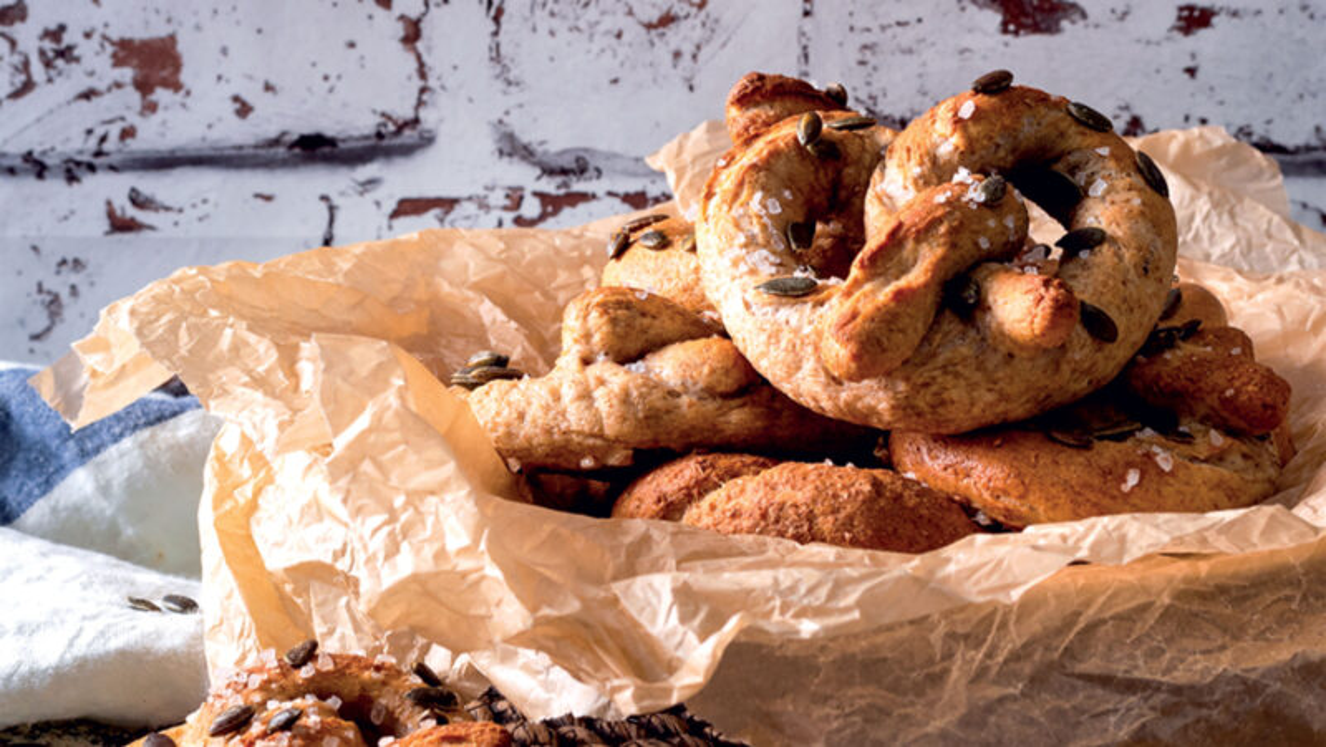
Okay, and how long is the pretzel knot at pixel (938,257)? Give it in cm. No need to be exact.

approximately 11 cm

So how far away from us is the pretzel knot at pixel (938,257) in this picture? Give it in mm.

approximately 386 mm

